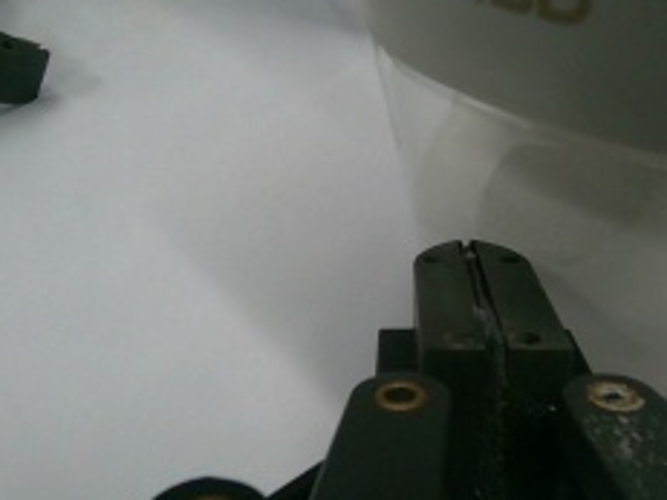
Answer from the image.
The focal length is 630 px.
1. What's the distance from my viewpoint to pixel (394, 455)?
6 centimetres.
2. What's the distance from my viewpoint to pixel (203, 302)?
16 centimetres.
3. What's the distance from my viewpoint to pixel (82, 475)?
14 centimetres.
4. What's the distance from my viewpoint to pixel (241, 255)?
16 centimetres.
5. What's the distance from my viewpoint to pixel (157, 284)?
16 centimetres.
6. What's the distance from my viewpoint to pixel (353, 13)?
21 centimetres.
